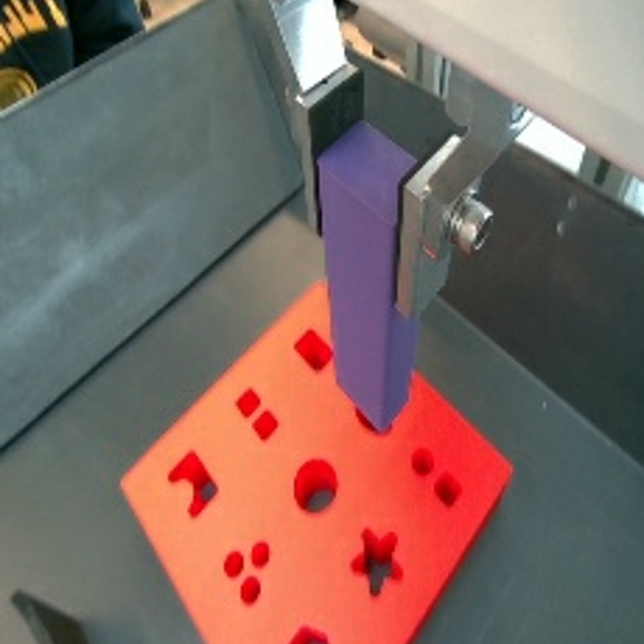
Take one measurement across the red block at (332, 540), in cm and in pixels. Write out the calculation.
True span ~ 23.2 cm
Edges: (191, 406), (420, 624)
Span in the image = sqrt((420 - 191)**2 + (624 - 406)**2) = 316 px
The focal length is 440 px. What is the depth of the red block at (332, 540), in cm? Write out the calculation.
Depth = focal length * true span / span in the image = 440 * 23.2 / 316 = 32.3 cm
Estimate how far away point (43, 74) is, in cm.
70.2
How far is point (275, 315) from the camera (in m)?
0.49
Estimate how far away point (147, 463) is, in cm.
36.5
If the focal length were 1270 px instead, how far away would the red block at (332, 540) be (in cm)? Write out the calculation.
Depth = focal length * true span / span in the image = 1270 * 23.2 / 316 = 93.2 cm
